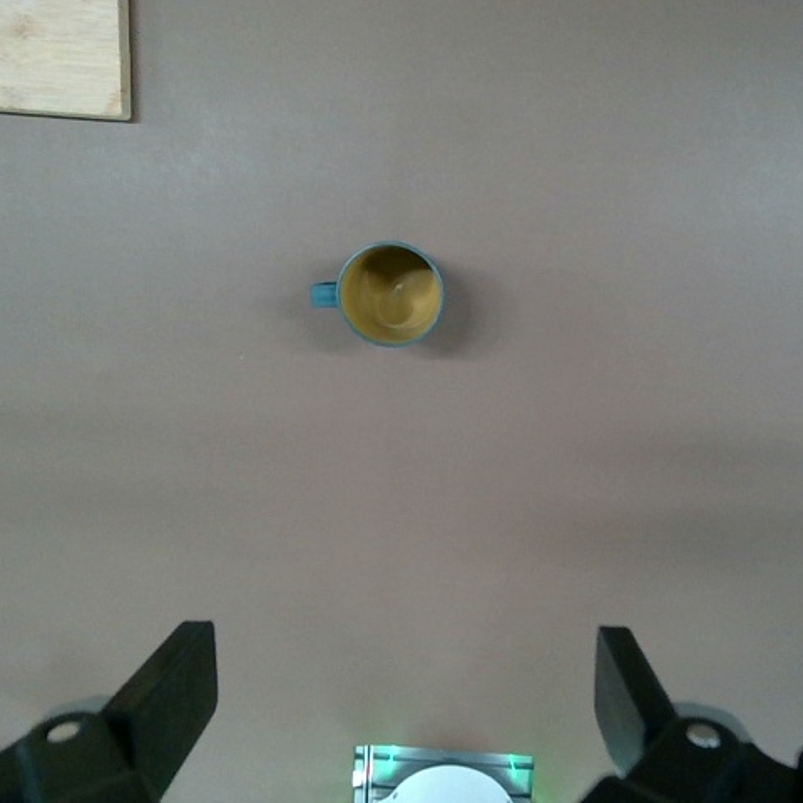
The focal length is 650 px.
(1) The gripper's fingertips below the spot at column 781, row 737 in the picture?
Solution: No.
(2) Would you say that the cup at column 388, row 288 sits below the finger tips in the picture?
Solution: No.
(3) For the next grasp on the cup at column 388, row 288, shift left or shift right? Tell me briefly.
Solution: Hmm, left.
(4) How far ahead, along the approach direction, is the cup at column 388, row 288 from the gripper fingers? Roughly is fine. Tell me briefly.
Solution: The cup at column 388, row 288: 0.43m.
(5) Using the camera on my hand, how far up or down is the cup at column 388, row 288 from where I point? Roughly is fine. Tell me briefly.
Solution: Offset is 0.11m up.
